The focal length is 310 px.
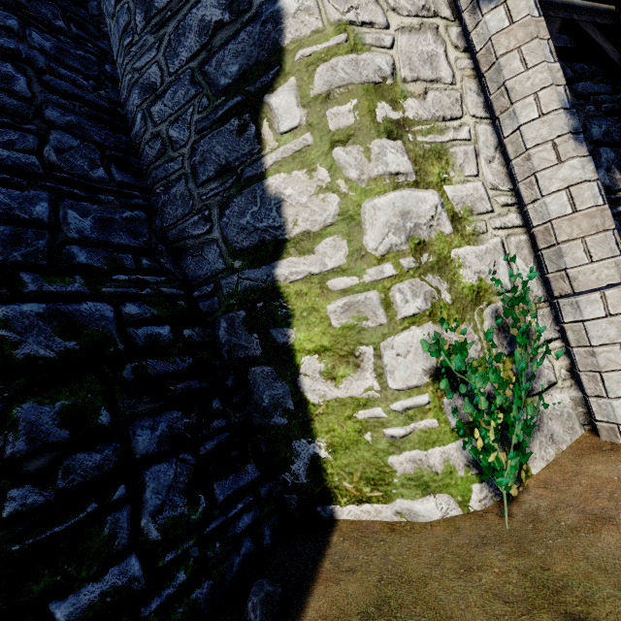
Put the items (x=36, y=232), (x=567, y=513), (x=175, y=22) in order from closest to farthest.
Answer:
1. (x=567, y=513)
2. (x=36, y=232)
3. (x=175, y=22)

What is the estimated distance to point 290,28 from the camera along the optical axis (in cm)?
308

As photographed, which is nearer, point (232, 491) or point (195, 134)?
point (232, 491)

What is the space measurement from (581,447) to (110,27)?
26.1 feet

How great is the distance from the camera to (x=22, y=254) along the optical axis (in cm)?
268

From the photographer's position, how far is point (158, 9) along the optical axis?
388 centimetres

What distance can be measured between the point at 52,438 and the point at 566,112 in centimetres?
511

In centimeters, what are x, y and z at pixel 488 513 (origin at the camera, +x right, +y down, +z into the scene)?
(151, 172, 263)

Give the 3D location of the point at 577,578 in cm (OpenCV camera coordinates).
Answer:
(163, 164, 190)

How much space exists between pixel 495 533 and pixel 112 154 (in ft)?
18.6

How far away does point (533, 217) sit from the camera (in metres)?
3.14

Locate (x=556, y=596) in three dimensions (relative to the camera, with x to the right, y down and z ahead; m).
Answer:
(1.45, 1.68, 1.83)

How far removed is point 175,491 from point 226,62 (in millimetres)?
4331

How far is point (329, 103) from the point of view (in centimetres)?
301

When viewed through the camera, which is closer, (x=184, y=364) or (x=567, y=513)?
(x=567, y=513)

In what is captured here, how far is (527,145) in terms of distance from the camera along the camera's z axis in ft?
9.96

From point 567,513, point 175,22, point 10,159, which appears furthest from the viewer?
point 175,22

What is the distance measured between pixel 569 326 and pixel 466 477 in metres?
1.79

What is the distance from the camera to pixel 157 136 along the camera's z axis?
396 cm

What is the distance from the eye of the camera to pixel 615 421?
287 centimetres

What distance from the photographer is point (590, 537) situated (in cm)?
215

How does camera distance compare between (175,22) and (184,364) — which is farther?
(175,22)

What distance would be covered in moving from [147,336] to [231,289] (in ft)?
3.23
